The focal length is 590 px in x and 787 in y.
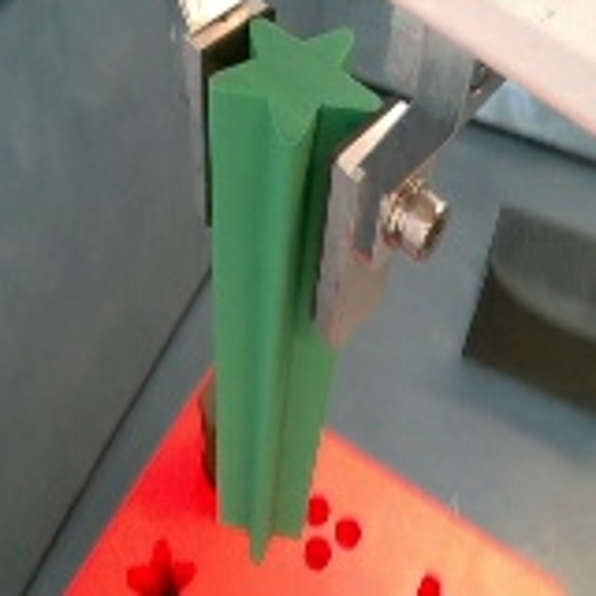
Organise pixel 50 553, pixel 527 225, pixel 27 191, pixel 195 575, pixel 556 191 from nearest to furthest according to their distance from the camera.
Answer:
pixel 195 575, pixel 50 553, pixel 27 191, pixel 527 225, pixel 556 191

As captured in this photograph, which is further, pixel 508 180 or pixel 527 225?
pixel 508 180

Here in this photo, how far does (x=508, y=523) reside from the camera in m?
0.393

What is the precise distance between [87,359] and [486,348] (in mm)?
292

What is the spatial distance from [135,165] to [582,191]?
40.8cm

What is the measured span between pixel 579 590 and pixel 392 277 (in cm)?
22.5

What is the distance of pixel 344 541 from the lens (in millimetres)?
345

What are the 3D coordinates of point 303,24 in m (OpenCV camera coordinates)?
(0.004, -0.214, 0.631)

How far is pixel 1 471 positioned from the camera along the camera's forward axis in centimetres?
34.5

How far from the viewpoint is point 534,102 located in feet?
1.957

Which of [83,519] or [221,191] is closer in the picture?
[221,191]

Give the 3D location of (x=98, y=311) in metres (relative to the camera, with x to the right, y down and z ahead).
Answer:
(-0.144, 0.007, 0.411)

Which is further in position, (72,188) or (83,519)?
(72,188)

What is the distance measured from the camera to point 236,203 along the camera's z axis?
13.1 centimetres

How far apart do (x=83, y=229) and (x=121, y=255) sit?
0.032 meters

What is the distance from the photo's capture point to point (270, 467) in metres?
0.181

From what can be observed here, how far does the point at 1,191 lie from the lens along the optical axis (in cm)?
37.5

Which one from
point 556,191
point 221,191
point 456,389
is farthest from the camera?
point 556,191

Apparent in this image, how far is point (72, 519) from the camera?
37.5 centimetres

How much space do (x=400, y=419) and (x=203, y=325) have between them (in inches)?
6.44

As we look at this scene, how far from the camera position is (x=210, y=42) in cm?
12.8

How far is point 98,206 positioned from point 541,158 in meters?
0.423

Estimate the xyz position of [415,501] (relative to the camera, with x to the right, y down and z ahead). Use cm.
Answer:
(6.8, 8.9, 34.1)
